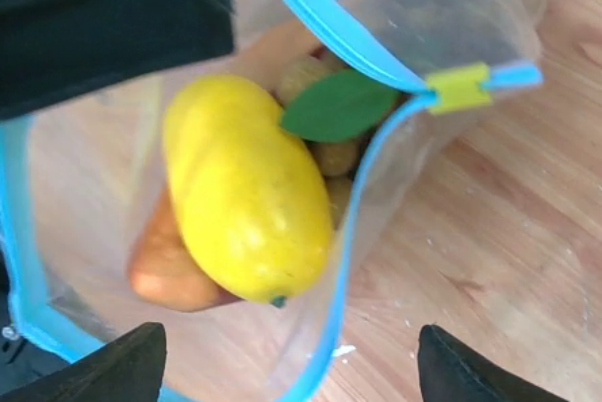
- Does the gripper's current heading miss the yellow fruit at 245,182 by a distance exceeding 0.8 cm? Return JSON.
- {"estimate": true}
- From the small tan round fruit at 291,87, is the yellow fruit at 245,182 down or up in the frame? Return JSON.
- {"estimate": "down"}
